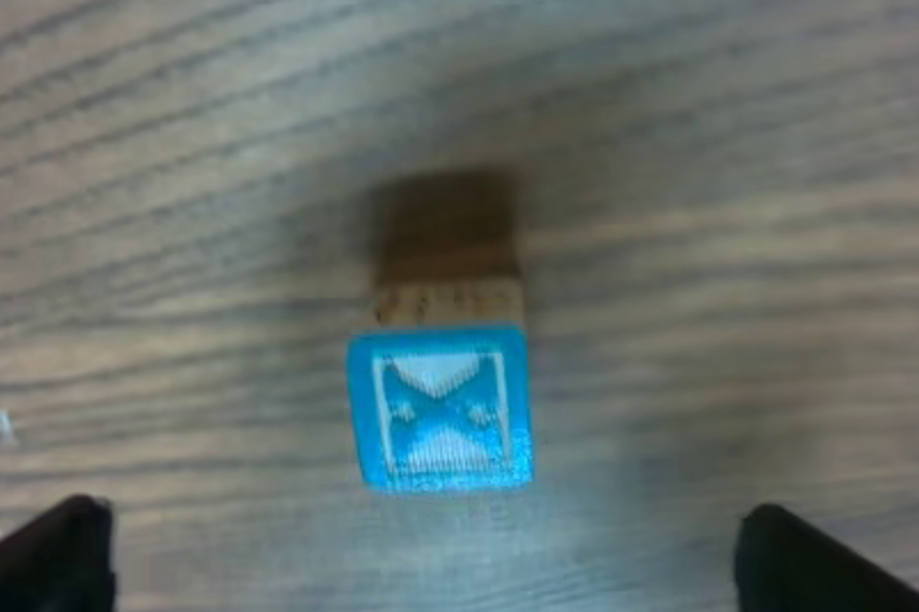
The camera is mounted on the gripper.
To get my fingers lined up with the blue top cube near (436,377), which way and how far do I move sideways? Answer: left 0.2 centimetres
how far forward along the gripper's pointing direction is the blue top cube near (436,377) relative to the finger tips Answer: ~3.5 centimetres
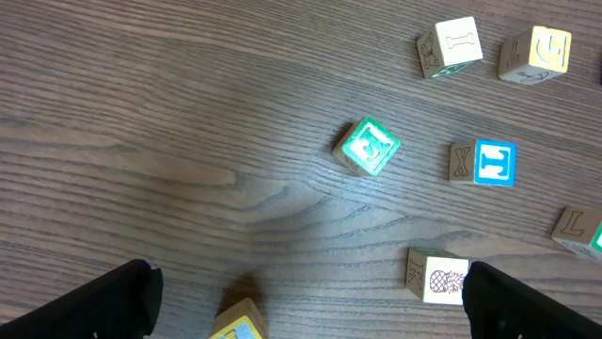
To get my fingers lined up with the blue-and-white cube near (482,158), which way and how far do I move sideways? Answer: right 12.5 centimetres
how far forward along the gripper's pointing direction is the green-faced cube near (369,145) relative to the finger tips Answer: ~11.7 centimetres
